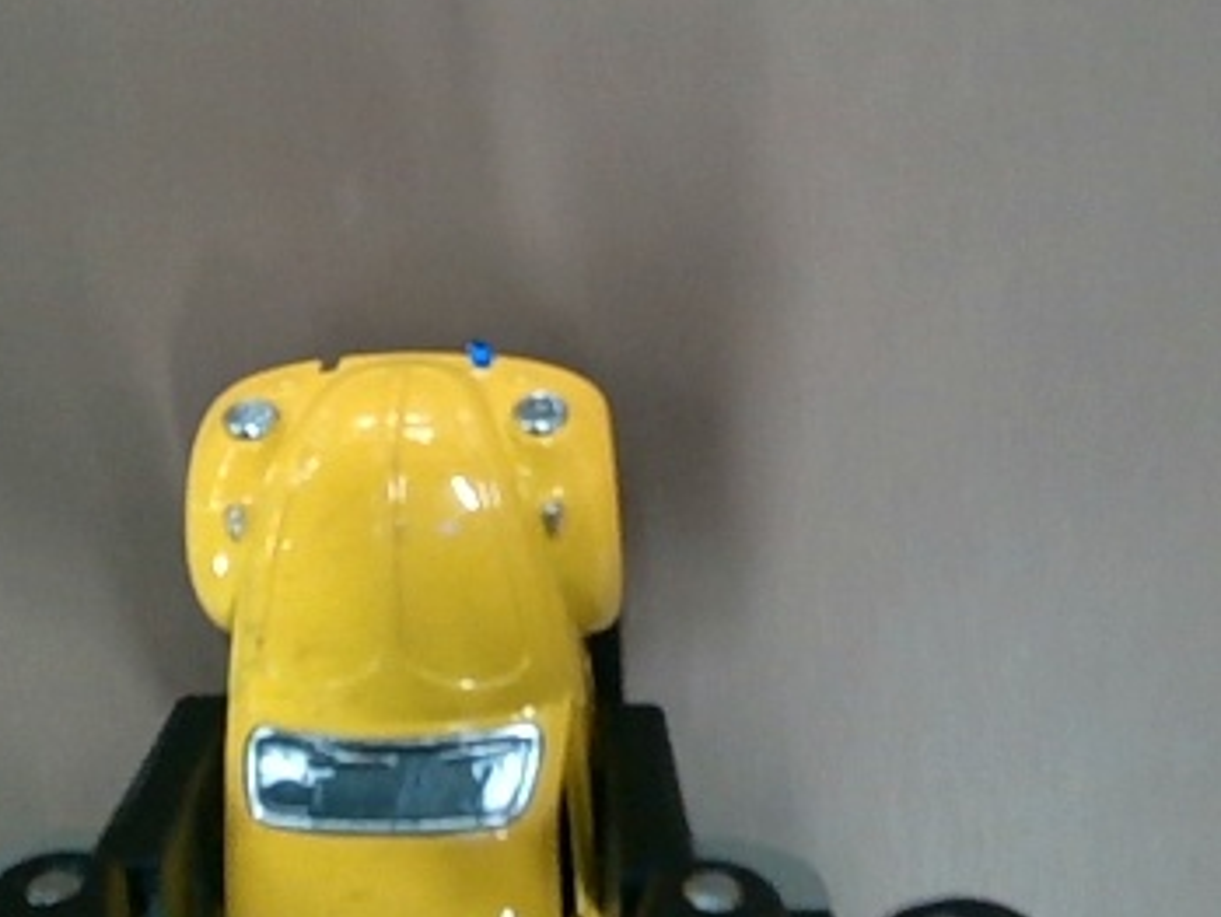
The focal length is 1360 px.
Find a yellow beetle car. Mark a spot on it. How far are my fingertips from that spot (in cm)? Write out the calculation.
Where the fingertips would meet: pixel (426, 778), depth ≈ 16.4 cm
Yellow beetle car: pixel (404, 516), depth ≈ 13.3 cm
Ahead = object depth - fingertip depth = 13.3 - 16.4 = -3.1 cm
Right of the fingertips ≈ 0.0 cm
Down from the fingertips ≈ -3.7 cm
Distance = sqrt(ahead^2 + right^2 + down^2) = sqrt((-3.1)^2 + 0.0^2 + (-3.7)^2) = 4.8 cm
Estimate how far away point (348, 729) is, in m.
0.131
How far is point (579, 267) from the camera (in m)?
0.150
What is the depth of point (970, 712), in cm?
15.6
